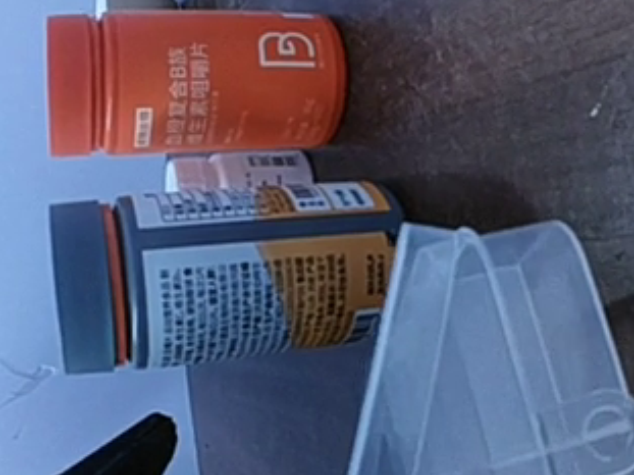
Estimate the camera's range to the surface at (500, 223). Use millimetres. Answer in JSON. -> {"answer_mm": 171}
Taking depth into account, what's the distance between the surface at (84, 217) and the surface at (54, 82) (millimetres)? Answer in JSON. -> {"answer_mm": 57}
What's the camera's distance to the surface at (329, 241) (millimetres)? Answer in JSON. -> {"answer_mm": 200}
Checking: how far is the surface at (54, 82) from my camera right now (millimetres)? Answer in JSON. -> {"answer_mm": 212}
Estimate the real-world distance between the surface at (329, 241) and the surface at (231, 96). Use millimetres. Answer in JSON. -> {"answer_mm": 67}
How much distance separates the camera from the surface at (231, 96) (millimetres)? Answer in JSON. -> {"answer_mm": 232}
Find the depth of the surface at (351, 406). Use millimetres. Answer in JSON. -> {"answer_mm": 269}
The surface at (500, 223) from the surface at (200, 251), distance (millimetres)? Answer in JSON. -> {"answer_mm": 80}
